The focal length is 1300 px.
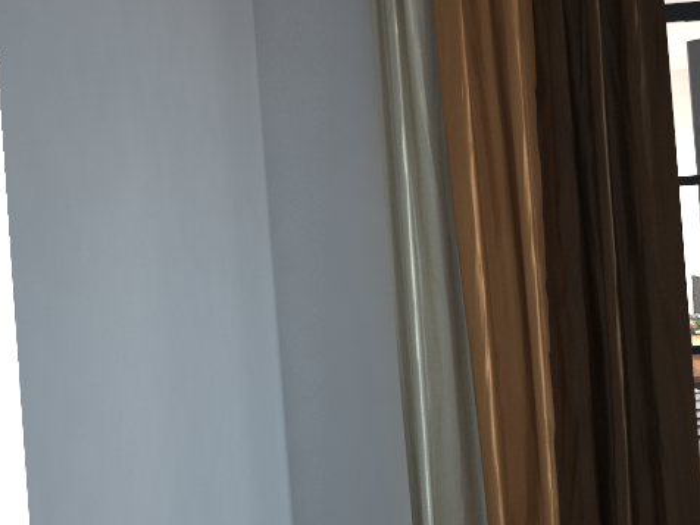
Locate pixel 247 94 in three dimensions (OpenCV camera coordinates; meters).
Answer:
(-0.27, -0.45, 3.51)

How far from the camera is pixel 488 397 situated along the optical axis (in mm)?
3581

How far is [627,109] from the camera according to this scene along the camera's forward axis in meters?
3.55

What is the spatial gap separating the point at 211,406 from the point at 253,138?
3.58ft

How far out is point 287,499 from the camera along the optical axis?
368cm

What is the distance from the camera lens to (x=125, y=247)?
207cm

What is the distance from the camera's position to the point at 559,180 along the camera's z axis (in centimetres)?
360

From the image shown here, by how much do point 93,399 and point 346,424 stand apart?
1.97 m

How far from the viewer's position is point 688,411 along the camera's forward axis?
3478mm

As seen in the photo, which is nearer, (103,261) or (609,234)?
(103,261)

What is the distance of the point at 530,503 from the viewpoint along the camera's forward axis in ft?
11.9

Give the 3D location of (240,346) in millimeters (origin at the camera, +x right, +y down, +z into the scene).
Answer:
(-255, 196, 3083)

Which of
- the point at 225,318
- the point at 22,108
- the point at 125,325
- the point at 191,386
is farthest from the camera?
the point at 225,318

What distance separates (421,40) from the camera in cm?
366

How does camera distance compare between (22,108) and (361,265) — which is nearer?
(22,108)

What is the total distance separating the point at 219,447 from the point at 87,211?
0.98 meters

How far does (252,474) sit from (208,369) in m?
0.53

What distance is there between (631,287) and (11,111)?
234cm

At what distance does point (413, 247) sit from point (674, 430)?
0.87 metres

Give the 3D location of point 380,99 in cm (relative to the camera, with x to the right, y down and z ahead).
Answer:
(9, -46, 368)

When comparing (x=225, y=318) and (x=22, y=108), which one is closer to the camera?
(x=22, y=108)

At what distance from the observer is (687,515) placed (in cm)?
347

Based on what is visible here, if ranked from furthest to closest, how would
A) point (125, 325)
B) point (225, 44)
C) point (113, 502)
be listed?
point (225, 44)
point (125, 325)
point (113, 502)
